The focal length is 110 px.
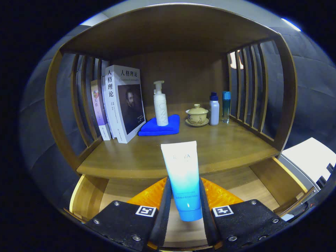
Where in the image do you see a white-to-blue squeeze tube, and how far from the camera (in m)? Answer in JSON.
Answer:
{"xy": [183, 175], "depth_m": 0.119}

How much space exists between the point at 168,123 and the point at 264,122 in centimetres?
32.1

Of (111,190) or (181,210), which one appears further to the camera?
(111,190)

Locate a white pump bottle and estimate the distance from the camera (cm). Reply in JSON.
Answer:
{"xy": [160, 105], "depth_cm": 38.5}

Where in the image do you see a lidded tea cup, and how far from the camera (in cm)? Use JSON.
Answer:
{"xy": [197, 114], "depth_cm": 36.7}

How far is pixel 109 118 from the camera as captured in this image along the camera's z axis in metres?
0.325

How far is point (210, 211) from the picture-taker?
0.057 metres

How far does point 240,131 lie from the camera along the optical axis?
323 millimetres

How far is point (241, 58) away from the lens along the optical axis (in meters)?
0.288

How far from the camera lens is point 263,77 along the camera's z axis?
20.5cm

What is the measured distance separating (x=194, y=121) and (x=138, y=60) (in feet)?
1.239

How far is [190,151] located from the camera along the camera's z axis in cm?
12.1

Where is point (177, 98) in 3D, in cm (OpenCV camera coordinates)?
(3.9, -13.3, 47.5)

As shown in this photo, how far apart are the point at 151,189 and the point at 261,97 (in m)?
0.381

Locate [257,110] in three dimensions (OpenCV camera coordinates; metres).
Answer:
(0.281, -0.061, 0.281)

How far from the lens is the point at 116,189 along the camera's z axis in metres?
0.272

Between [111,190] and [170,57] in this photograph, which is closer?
[111,190]

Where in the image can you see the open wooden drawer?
[88, 196]

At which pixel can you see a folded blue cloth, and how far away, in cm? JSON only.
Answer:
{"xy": [162, 128], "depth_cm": 36.6}

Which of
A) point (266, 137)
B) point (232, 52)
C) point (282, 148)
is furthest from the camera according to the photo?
point (232, 52)

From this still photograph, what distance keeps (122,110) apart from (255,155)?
1.217ft

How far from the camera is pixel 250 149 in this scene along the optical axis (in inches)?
8.57
